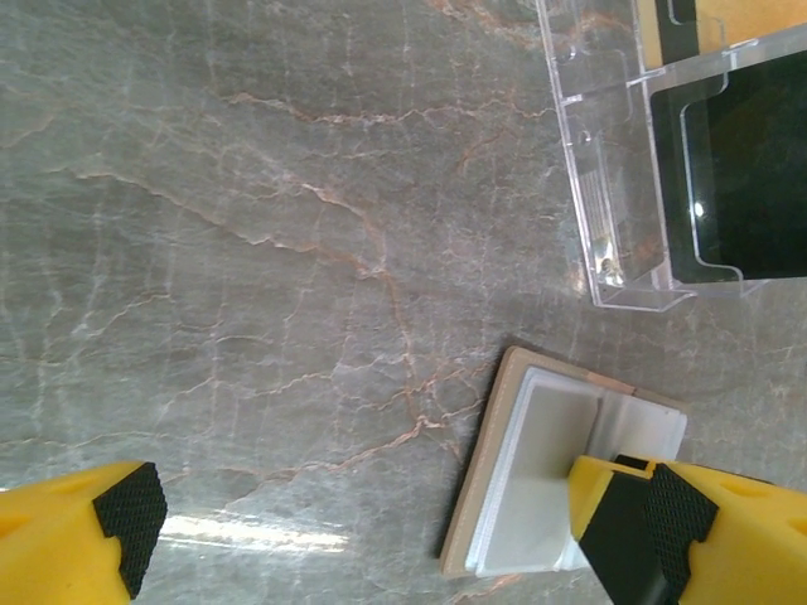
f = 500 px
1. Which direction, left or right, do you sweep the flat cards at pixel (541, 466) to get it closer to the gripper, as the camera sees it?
left
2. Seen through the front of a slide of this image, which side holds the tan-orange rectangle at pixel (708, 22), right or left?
right
